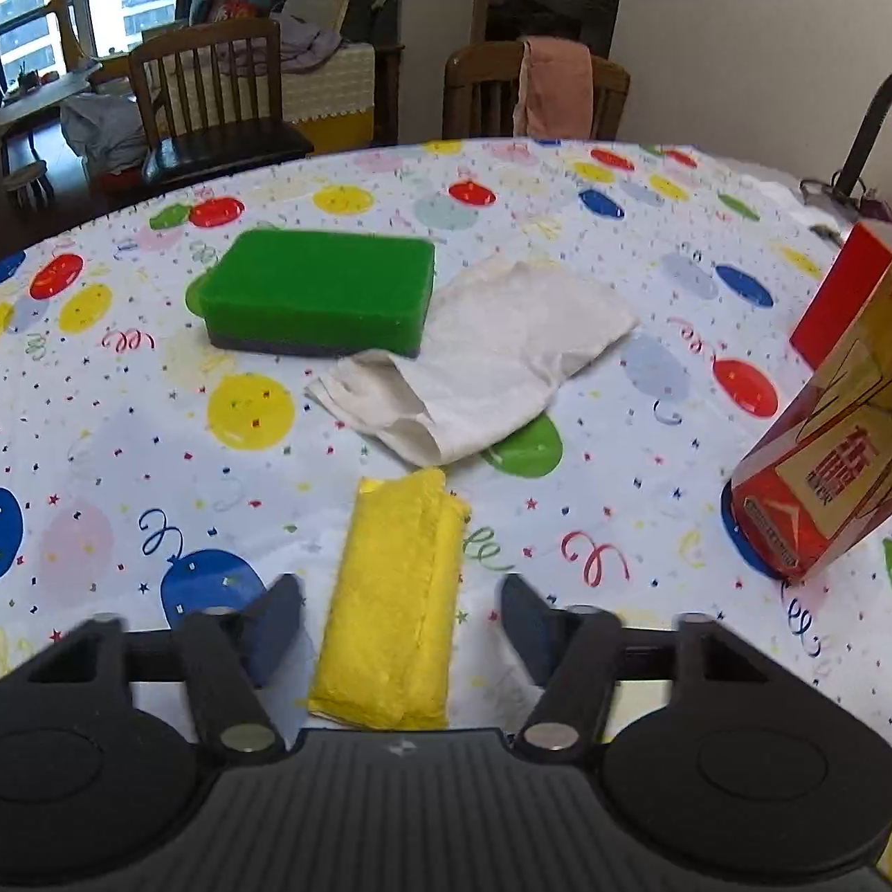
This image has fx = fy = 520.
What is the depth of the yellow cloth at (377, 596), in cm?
16.1
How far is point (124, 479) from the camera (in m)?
0.200
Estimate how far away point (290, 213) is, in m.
0.322
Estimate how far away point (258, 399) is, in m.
0.227
